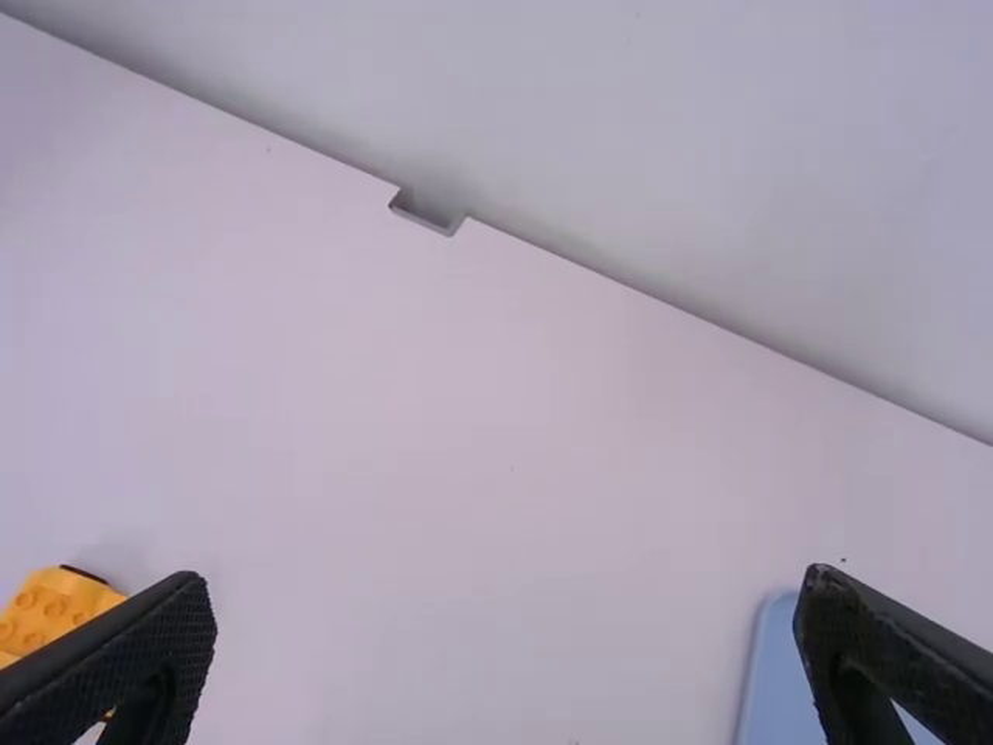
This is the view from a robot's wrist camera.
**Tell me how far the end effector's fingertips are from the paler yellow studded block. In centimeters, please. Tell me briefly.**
The paler yellow studded block sits 32.7 centimetres from the gripper's fingertips.

